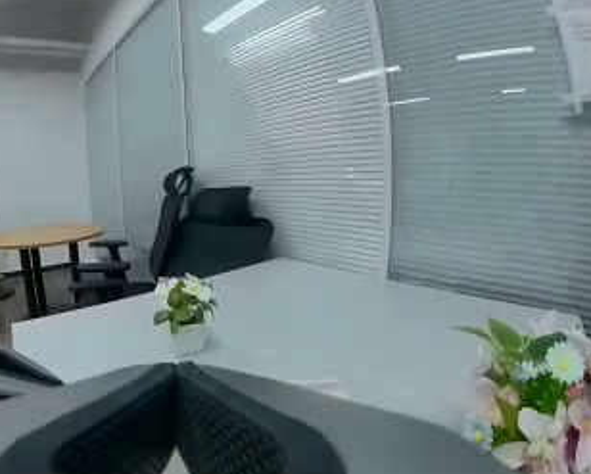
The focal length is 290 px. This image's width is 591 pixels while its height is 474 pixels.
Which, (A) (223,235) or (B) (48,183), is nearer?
(A) (223,235)

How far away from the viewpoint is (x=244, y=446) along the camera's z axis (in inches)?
2.81

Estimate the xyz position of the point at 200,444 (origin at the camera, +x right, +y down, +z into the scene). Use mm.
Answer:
(-26, 71, 84)

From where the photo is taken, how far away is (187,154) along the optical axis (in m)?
1.532

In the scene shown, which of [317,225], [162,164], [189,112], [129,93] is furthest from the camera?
[129,93]

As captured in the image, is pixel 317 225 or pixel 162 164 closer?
pixel 317 225

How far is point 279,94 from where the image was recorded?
3.675ft

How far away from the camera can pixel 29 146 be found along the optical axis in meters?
2.212

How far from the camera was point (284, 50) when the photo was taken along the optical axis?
1063 mm

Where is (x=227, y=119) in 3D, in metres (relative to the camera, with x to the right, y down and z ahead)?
(-0.296, -0.559, 1.302)

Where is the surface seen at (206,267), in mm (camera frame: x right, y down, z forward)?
(-372, 136, 1204)

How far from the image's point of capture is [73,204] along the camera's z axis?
2.699 metres

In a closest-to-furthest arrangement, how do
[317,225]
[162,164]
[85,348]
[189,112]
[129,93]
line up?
[85,348], [317,225], [189,112], [162,164], [129,93]

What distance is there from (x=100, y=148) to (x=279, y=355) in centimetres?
291.3

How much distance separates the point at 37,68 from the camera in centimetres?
212.3

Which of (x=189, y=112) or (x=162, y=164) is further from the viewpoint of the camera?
(x=162, y=164)

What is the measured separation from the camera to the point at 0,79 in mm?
1819

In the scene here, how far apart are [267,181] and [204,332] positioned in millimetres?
832

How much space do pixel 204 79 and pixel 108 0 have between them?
192.6 cm

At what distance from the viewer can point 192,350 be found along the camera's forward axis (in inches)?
19.47

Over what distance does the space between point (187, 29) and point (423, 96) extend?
133.3cm

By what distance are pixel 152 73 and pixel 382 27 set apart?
5.000 ft

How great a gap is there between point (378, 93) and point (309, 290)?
2.111 ft
